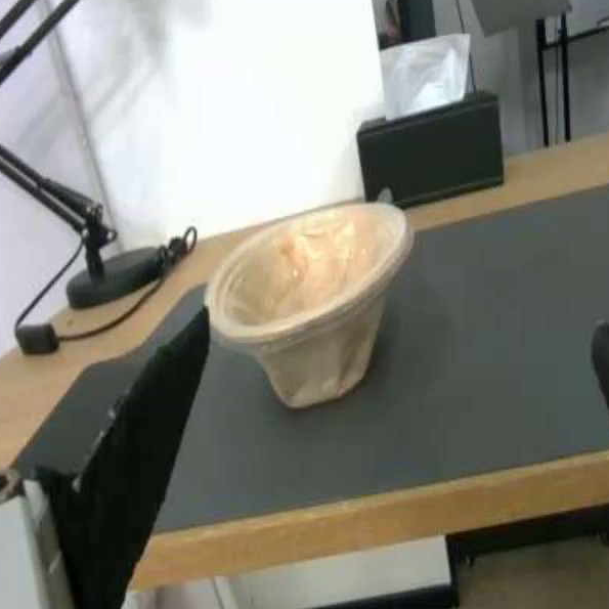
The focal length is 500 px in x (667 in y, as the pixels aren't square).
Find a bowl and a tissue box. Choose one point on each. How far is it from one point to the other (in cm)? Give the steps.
Bowl: at (321, 311), depth ≈ 28.4 cm
Tissue box: at (441, 153), depth ≈ 68.1 cm
Offset in the image plane ≈ 22.5 cm
Depth offset = 68.1 − 28.4 = 39.7 cm
Total distance = √(offset in the image plane² + depth offset²) = √(22.5² + 39.7²) = 45.6 cm
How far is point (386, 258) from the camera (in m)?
0.32
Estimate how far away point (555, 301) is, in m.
0.39
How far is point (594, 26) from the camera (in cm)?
251.1
